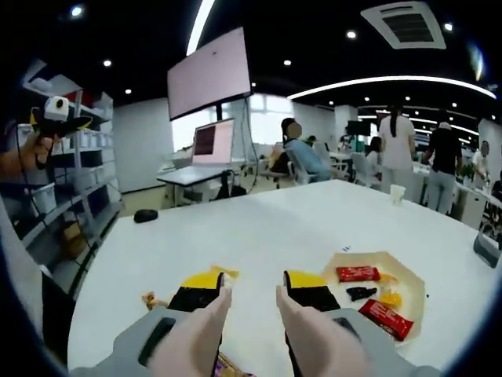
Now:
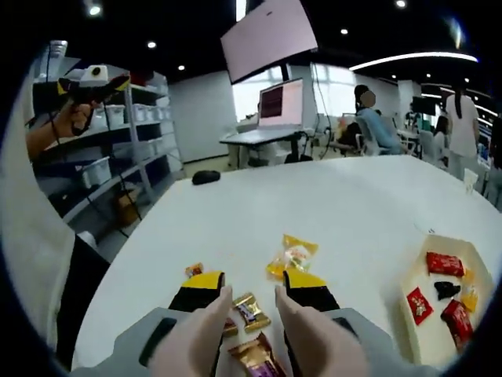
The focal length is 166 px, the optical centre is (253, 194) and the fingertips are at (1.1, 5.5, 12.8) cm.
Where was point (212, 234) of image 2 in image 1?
[157, 268]
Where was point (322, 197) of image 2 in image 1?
[246, 231]
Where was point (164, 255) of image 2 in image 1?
[121, 287]
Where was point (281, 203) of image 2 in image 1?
[211, 239]
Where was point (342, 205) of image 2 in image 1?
[262, 236]
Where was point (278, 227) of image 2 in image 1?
[207, 259]
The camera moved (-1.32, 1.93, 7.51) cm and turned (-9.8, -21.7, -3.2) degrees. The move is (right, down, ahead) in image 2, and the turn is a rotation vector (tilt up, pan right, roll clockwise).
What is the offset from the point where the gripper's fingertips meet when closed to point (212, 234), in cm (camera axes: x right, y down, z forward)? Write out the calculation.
Match in image 1: (157, 268)
Lens distortion: too large to triangulate
Depth by eye ≈ 27.5 cm
Right of the camera ≈ -7.0 cm
Down from the camera ≈ 6.9 cm
From the fingertips = (right, down, depth) - fingertips = (-7.0, 6.9, 27.5) - (1.1, 5.5, 12.8) = (-8.1, 1.4, 14.7) cm
Between the fingers? no
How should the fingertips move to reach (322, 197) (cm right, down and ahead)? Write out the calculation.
Match in image 1: (246, 231)
Lens distortion: too large to triangulate
Depth by eye ≈ 33.9 cm
Right of the camera ≈ 15.0 cm
Down from the camera ≈ 0.7 cm
From the fingertips = (right, down, depth) - fingertips = (15.0, 0.7, 33.9) - (1.1, 5.5, 12.8) = (13.9, -4.8, 21.1) cm
Between the fingers? no
